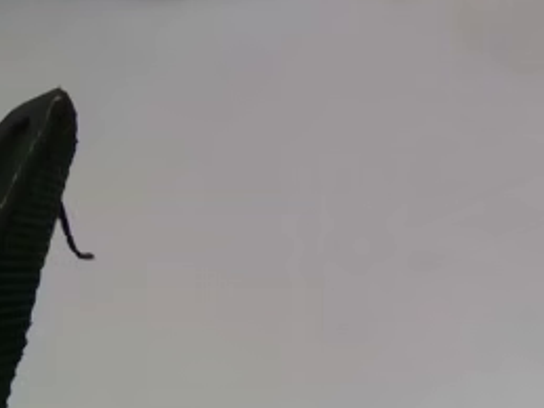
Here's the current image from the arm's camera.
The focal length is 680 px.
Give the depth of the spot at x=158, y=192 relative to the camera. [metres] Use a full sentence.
The camera sees the spot at x=158, y=192 at a depth of 0.326 m.
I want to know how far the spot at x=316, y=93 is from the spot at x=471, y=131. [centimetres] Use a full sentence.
The estimated distance from the spot at x=471, y=131 to the spot at x=316, y=93 is 8.6 cm.
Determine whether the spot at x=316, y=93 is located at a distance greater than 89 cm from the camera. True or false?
false
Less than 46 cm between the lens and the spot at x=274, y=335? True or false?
true
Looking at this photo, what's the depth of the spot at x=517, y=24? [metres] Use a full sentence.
The spot at x=517, y=24 appears at a camera distance of 0.416 m.
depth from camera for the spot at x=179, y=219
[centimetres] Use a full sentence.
From where the picture was taken, the spot at x=179, y=219 is about 31.2 cm away.
